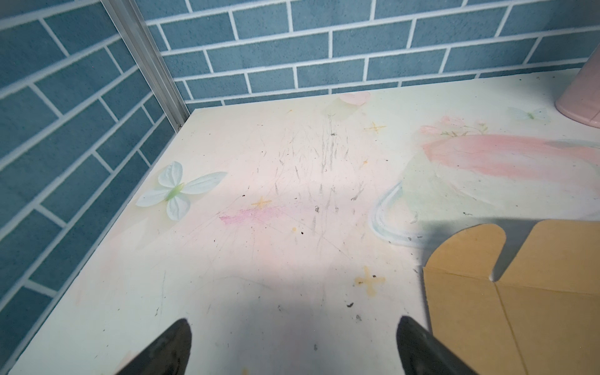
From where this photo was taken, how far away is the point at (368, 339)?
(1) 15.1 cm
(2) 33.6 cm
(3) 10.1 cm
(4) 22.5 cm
(1)
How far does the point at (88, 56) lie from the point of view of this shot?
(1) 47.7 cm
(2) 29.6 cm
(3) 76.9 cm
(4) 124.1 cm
(2)
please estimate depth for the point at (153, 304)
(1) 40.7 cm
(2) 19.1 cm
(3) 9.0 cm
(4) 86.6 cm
(2)
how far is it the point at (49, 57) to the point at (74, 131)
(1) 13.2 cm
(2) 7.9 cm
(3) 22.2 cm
(2)
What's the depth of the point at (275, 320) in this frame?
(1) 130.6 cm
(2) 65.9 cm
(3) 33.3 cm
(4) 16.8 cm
(4)
